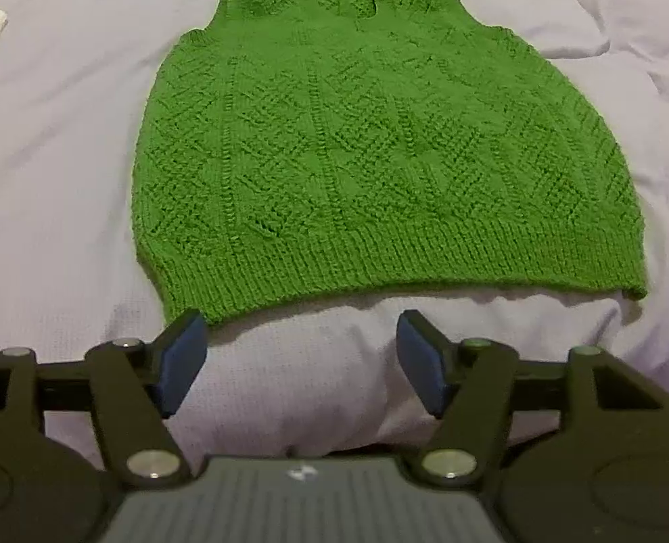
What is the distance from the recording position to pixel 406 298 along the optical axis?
1.005ft

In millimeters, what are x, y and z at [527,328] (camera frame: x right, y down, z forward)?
(123, 40, 305)

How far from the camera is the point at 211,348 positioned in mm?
282

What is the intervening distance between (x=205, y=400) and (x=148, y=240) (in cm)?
10.7

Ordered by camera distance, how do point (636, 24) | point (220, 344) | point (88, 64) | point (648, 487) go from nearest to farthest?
point (648, 487) → point (220, 344) → point (88, 64) → point (636, 24)

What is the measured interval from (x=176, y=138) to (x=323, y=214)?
138mm

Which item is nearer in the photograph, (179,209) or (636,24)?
(179,209)

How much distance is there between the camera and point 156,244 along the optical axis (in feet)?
0.980

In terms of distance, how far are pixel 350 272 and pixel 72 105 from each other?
336mm

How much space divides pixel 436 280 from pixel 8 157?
1.216 feet

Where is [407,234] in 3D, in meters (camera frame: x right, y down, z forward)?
(0.047, -0.023, 0.320)

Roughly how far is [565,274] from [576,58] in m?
0.418

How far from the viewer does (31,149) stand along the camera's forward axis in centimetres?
37.8

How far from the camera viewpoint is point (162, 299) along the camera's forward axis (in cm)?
29.3

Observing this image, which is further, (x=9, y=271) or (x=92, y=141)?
(x=92, y=141)

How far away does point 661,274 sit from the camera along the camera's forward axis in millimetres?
326

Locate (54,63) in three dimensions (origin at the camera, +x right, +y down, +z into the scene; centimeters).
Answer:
(-32.6, -23.2, 47.8)

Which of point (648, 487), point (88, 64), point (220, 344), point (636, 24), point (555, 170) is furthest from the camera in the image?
point (636, 24)

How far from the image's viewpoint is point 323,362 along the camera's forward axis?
0.282 metres

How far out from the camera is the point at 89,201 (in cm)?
34.5

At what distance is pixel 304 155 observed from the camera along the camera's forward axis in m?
0.358

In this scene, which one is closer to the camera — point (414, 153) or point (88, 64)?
point (414, 153)

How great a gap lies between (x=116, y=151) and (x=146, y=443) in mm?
375
